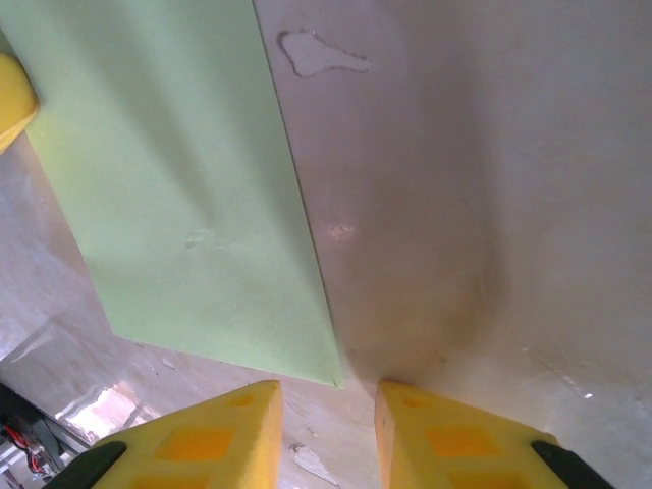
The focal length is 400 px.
Operator: What is the paper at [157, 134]'s position relative to the fingertips, in the tool frame? In meters, please.
Robot: Left: 0.039 metres, up: 0.056 metres and forward: 0.026 metres.
